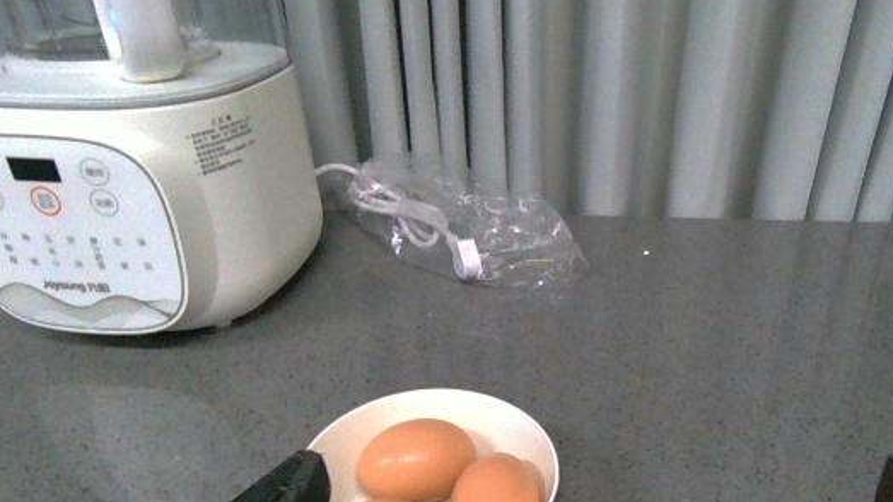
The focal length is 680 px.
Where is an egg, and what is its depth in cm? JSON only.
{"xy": [414, 461], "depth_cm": 32.2}
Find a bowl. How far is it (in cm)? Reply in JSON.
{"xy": [492, 422], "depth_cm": 35.1}
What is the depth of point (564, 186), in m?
0.70
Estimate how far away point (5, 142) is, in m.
0.39
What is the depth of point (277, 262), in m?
0.49
